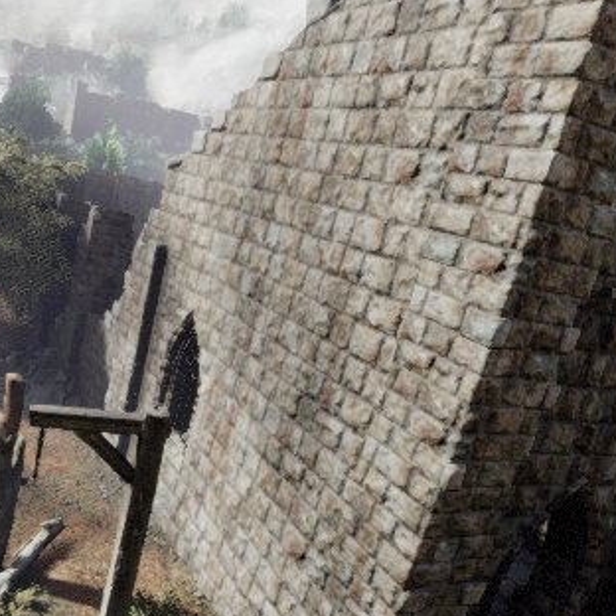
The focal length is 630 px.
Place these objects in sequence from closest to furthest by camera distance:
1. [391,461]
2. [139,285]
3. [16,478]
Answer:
1. [391,461]
2. [16,478]
3. [139,285]

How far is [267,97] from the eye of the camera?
38.4 ft

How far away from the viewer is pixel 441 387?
744cm

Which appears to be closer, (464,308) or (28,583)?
(464,308)

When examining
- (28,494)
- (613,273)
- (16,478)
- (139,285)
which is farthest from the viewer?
(139,285)

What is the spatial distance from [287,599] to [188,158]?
9418 millimetres

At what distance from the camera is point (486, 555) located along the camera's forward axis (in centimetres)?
813

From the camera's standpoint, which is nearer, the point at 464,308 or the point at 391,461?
the point at 464,308

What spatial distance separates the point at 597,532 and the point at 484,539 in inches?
114

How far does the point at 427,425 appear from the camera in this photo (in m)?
7.52

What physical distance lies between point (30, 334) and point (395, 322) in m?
21.2

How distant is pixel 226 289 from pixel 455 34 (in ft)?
20.0

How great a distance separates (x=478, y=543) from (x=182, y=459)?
22.9ft

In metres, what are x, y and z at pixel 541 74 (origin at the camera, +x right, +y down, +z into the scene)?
(2.21, -2.27, 6.82)

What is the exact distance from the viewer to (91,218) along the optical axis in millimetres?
18748

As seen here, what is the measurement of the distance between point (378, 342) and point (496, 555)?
332 cm

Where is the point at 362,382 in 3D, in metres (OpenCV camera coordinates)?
(0.68, 1.04, 8.91)

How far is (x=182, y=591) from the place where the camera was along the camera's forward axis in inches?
454

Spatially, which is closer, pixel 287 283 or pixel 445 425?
pixel 445 425

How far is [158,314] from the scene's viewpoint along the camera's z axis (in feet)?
48.5

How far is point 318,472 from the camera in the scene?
9397 millimetres

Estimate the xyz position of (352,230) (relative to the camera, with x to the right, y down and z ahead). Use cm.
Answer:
(57, -110, 944)

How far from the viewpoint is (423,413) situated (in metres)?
7.59
